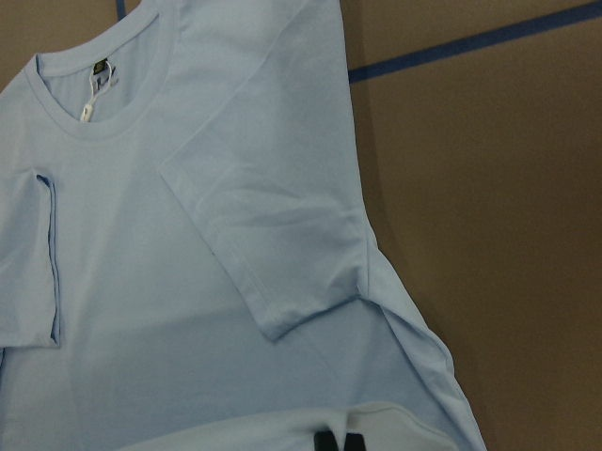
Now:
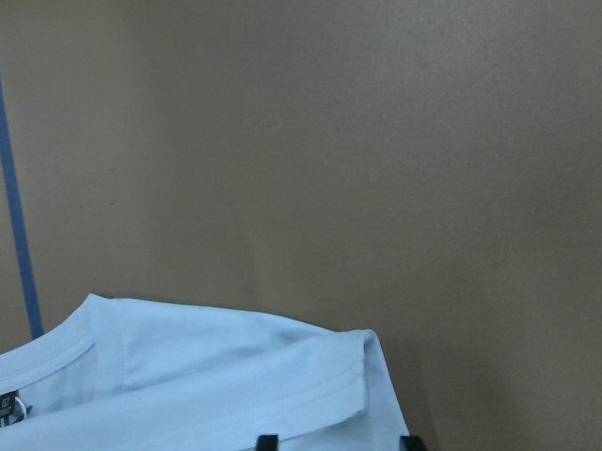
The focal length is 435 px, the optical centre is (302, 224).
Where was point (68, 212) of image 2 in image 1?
out of view
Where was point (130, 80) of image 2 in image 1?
out of view
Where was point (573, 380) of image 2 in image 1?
[441, 13]
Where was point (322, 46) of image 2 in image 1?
out of view
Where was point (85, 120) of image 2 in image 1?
out of view
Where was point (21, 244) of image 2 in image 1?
out of view
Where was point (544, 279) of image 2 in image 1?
out of view
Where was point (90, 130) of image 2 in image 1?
out of view
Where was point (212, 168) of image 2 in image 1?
out of view
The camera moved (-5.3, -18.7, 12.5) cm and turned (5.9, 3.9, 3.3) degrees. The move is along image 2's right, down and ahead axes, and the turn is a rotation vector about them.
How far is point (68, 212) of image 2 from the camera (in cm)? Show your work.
In image 1: out of view, so can't triangulate
Depth ≈ 29.5 cm
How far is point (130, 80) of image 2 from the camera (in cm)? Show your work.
In image 1: out of view, so can't triangulate
Depth ≈ 28.5 cm
